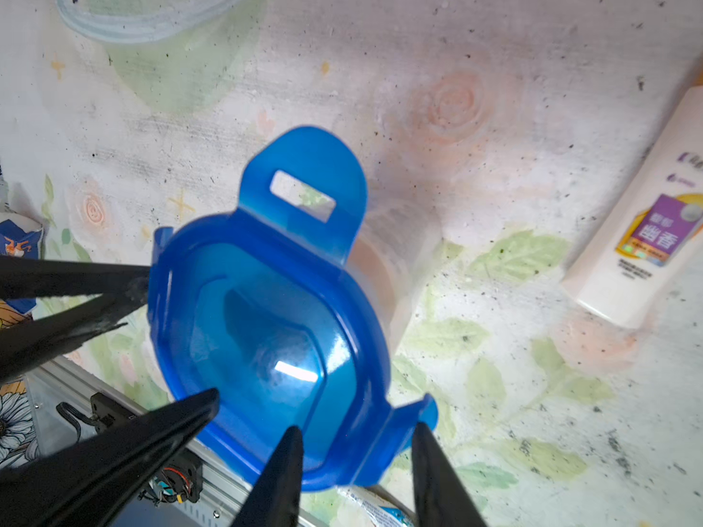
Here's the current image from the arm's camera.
how far away is the blue lid located at (266, 326) from the camera in this shot
~9.6 centimeters.
Move the end effector until it points at the blue lid located at (266, 326) — how far in each direction, sideways and vertical?
Left: 2.7 centimeters, up: 2.7 centimeters.
